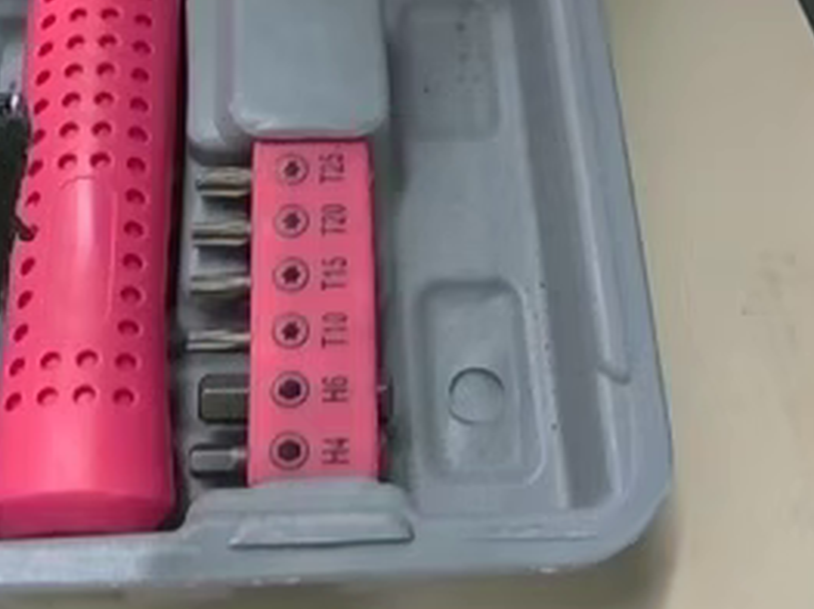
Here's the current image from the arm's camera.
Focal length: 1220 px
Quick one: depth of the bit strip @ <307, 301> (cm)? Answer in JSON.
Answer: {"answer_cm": 15.4}
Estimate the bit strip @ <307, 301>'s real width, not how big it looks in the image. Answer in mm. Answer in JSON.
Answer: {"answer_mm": 16}
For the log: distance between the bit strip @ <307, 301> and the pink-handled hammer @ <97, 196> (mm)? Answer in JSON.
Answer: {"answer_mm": 30}
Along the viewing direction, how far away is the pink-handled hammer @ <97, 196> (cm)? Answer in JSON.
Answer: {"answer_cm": 15.6}
